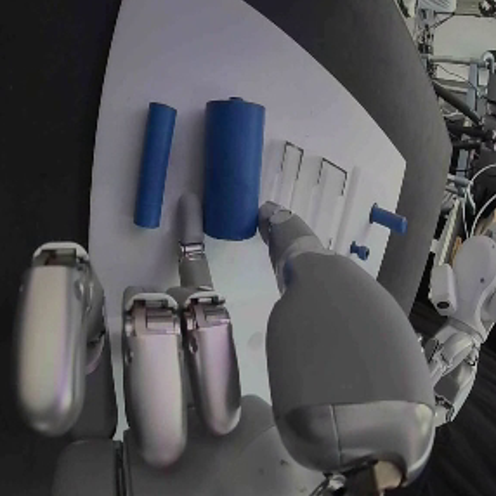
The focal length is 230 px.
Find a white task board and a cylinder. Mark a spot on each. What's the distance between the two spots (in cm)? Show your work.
White task board: at (182, 42), depth: about 10.6 cm
Cylinder: at (234, 129), depth: about 11.3 cm
Gap across the image: about 5.2 cm
Depth gap = 11.3 - 10.6 = 0.7 cm
Distance = sqrt(gap across the image^2 + depth gap^2) = sqrt(5.2^2 + 0.7^2) = 5.2 cm
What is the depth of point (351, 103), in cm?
19.3
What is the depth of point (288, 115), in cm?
16.0
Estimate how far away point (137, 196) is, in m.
0.111
